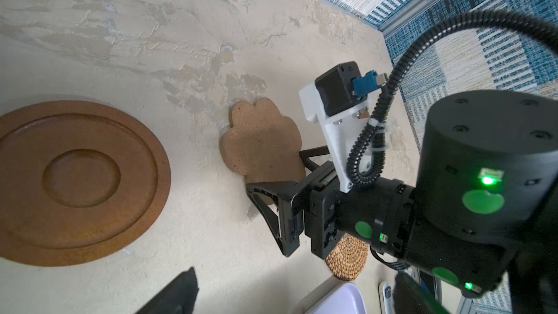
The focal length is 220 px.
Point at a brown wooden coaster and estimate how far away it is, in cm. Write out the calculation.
Position in the image: (84, 176)
Endpoints: (84, 101), (84, 262)
Size in the image = 262 − 101 = 161 px
Real size ≈ 10.9 cm
Depth = focal length × real size / size in the image = 220 × 10.9 / 161 = 14.9 cm
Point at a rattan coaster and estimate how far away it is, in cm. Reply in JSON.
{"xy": [346, 260], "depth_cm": 31.2}
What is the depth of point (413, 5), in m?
0.59
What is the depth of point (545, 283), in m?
0.12
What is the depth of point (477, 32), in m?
0.52
